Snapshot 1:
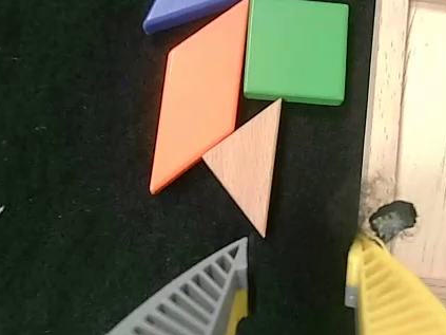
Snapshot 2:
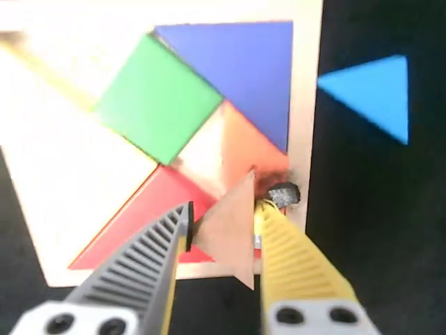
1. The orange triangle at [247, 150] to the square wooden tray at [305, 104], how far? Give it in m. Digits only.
0.028
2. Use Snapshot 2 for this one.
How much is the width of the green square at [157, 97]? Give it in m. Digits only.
0.035
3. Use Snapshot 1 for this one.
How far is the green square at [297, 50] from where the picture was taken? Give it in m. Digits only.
0.165
